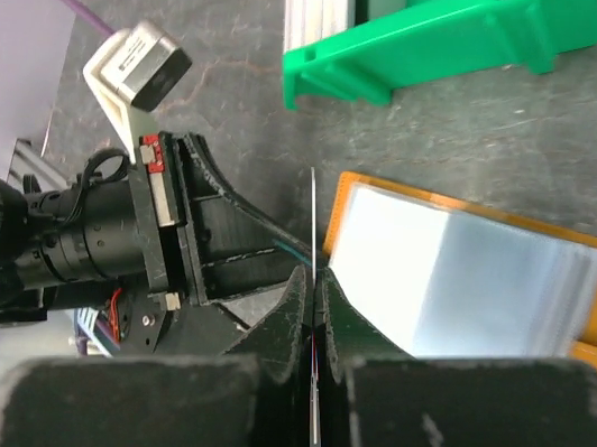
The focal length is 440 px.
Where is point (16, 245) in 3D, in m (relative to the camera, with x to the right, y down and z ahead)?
(-0.146, 0.012, 0.232)

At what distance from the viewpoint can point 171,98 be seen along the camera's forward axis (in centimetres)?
40.9

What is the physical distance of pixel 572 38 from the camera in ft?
0.626

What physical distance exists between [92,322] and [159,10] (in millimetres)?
319

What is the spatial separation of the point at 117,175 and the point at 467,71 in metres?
0.208

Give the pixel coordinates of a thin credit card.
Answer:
[313, 208]

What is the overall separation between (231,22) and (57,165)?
0.310 metres

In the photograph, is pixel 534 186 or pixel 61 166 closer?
pixel 534 186

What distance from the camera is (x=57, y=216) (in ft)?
0.816

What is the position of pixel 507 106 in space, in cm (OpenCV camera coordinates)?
(11.0, -6.1, 22.5)

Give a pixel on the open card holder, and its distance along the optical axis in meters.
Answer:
(468, 281), 0.217 meters

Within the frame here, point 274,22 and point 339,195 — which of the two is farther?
point 274,22

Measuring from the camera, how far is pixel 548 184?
0.211m

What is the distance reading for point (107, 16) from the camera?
492 millimetres

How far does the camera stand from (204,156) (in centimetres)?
25.8

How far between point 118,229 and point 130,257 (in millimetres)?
17

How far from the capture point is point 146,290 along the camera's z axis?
39.7cm

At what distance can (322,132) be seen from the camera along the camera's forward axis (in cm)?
30.0
